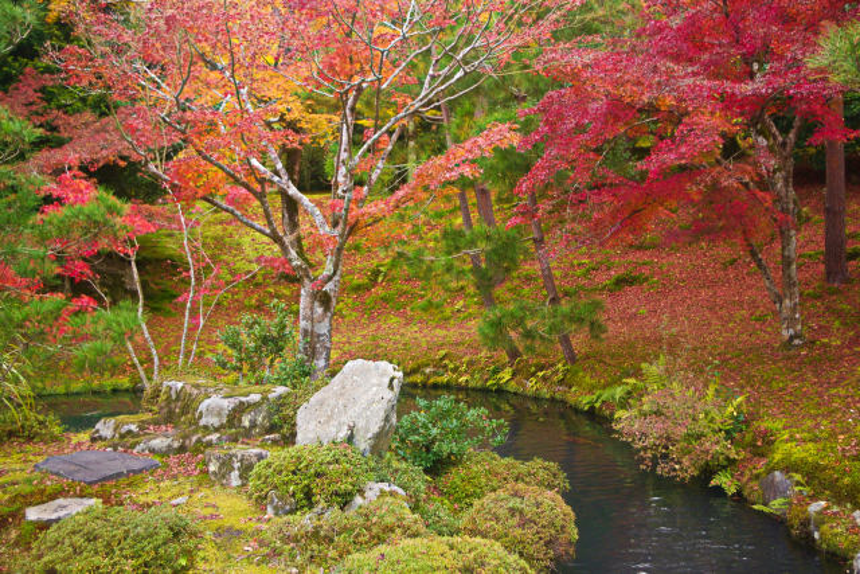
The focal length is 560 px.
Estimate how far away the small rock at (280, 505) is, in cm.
498.8
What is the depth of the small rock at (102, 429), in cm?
730.1
